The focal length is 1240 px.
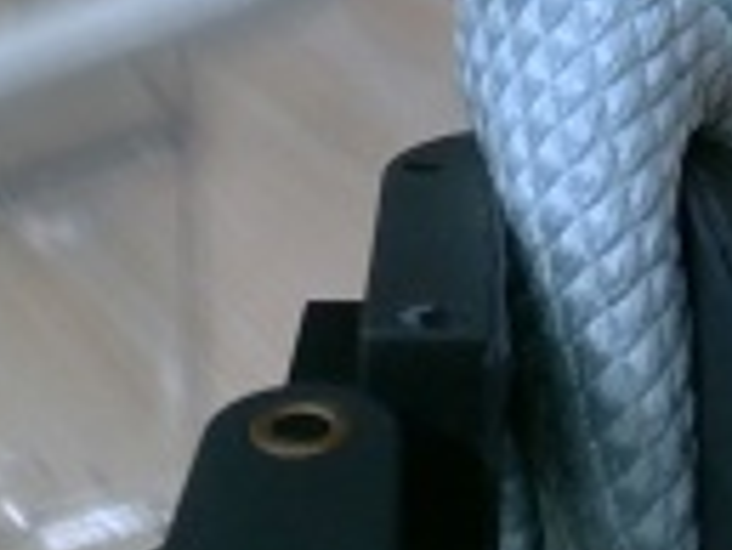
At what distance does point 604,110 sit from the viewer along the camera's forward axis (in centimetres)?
8.6

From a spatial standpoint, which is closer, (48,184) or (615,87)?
(615,87)

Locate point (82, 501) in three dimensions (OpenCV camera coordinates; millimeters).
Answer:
(-43, 35, 199)

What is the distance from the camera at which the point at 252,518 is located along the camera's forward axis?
63 millimetres

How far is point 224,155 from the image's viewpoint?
22.7 cm

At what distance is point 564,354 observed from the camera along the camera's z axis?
85 mm

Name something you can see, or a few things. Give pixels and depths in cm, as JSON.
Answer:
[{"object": "bunched cloth", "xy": [615, 59], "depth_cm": 8.6}]

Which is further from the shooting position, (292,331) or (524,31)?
(292,331)

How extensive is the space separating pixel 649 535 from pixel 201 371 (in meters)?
0.13

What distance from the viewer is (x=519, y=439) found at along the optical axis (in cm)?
8.9

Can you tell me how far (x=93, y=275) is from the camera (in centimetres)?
22.3

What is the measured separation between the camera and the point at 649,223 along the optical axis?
8.5 centimetres

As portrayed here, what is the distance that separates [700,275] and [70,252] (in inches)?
6.43

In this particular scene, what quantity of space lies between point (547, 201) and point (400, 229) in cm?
1.1

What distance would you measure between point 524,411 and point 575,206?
0.01 m

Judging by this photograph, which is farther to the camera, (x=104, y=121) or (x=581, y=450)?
(x=104, y=121)

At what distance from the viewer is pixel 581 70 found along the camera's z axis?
0.284ft

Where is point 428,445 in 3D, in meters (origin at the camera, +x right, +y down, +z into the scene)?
(0.004, 0.010, 0.074)
